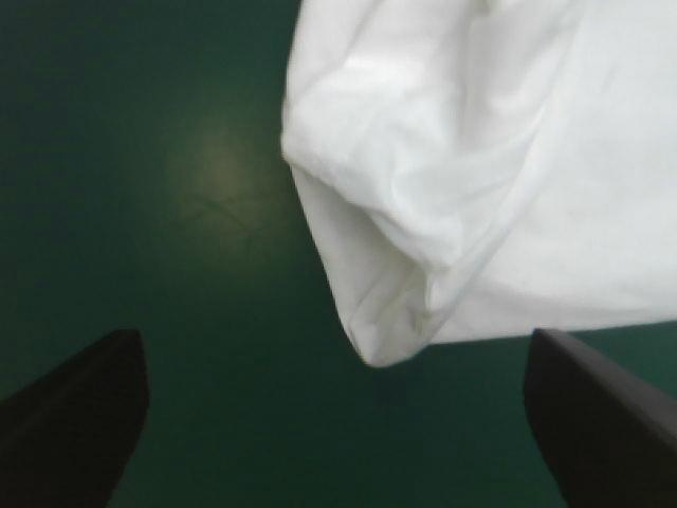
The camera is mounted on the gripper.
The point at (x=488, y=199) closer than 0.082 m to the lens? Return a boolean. False
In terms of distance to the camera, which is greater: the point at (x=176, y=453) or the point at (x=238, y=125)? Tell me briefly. That would be the point at (x=176, y=453).
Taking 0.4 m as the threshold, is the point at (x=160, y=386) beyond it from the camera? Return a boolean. False
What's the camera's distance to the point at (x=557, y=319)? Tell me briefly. I'd say 0.190 m.
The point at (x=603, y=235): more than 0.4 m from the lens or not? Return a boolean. False
